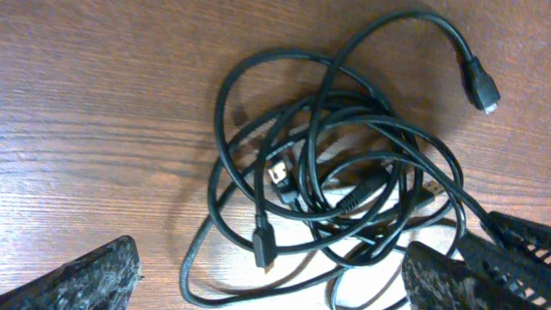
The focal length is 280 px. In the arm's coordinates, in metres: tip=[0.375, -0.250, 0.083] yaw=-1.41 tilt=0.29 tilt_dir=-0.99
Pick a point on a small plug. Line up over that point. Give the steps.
Small plug: at (480, 87)
Spot straight below the gripper: (240, 169)
Gap right in the image ~ 0.169 m
Gap up in the image ~ 0.044 m
Image right, in the arm's axes = (cos(yaw), sin(yaw)) = (cos(-1.41), sin(-1.41)) = (0.160, -0.987)
Image up, in the arm's axes = (-sin(yaw), cos(yaw)) = (0.987, 0.160)
Move = gap right * image right + gap up * image up = 0.169 * (0.160, -0.987) + 0.044 * (0.987, 0.160) = (0.070, -0.160) m
Target = tip + move = (0.375, -0.250) + (0.070, -0.160) = (0.445, -0.410) m
Length of the move = sqrt(0.070**2 + (-0.160)**2) = 0.175 m
Lined up before the move (within 0.02 m)? 0.175 >= 0.02, so no
